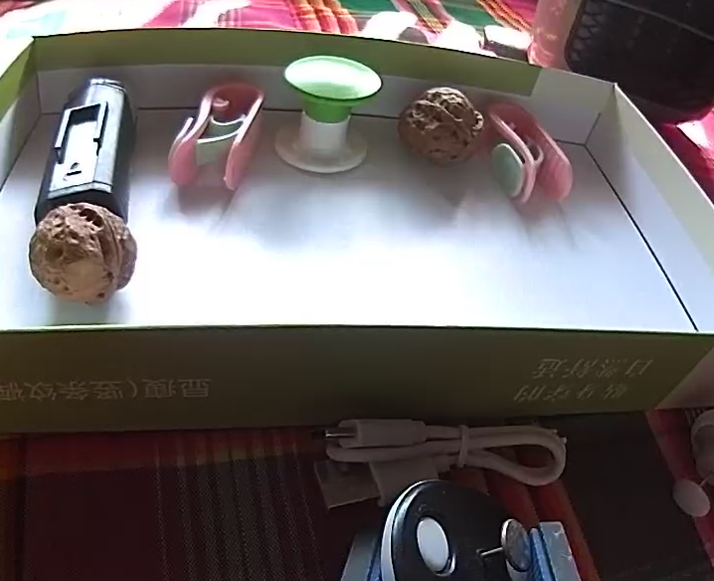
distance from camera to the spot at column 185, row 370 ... 11.6 cm.
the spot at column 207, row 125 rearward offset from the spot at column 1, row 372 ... 8.8 cm.
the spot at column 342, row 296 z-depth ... 17.0 cm.
